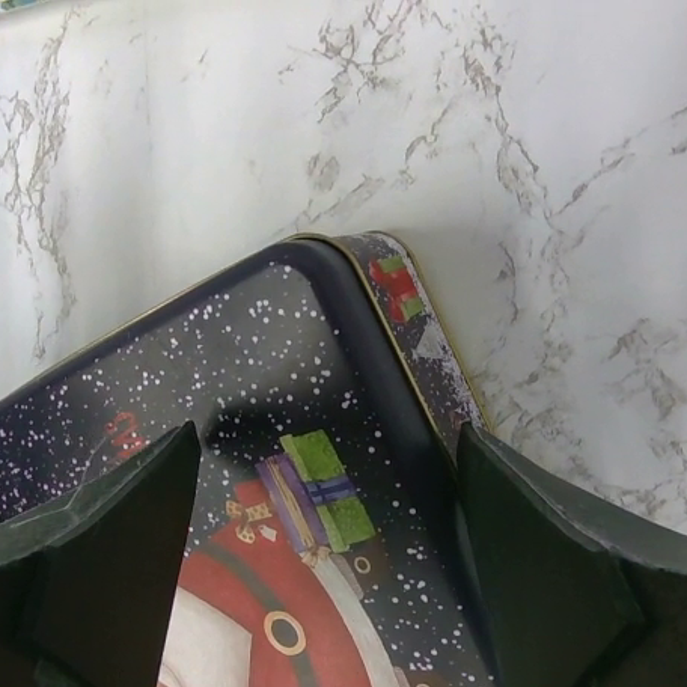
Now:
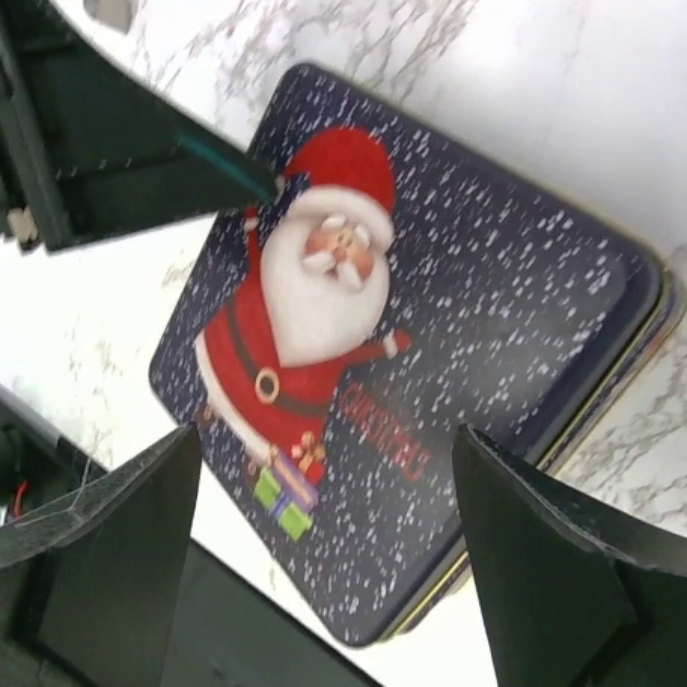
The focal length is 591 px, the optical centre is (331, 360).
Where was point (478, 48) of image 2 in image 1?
[81, 151]
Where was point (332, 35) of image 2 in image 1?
out of view
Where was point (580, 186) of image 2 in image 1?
[189, 268]
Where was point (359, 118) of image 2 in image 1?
moved
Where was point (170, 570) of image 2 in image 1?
on the gripper
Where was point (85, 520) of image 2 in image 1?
on the gripper
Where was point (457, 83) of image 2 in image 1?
[75, 186]
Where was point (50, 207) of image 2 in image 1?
out of view
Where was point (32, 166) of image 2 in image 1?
out of view
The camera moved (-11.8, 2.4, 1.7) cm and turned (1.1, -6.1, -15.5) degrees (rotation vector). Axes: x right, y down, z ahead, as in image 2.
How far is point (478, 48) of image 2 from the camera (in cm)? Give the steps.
Match in image 1: (81, 151)
Lens distortion: small
With the camera's turn undone = (81, 151) rotated by (-1.1, 6.1, 15.5) degrees = (213, 122)
Shift in x = 213 − 478 = -265 px
Pixels from centre = 213 − 331 = -118 px
Depth = (focal length × move right − pixels from centre × move ahead) ÷ shift = (591 × (-11.8) − (-118) × 1.7) ÷ (-265) = (-6973.8 − (-200.6)) ÷ (-265) = -6773.2 ÷ (-265) = 25.6 cm
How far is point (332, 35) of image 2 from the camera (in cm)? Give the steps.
Match in image 1: out of view, so can't triangulate
Depth ≈ 29.6 cm
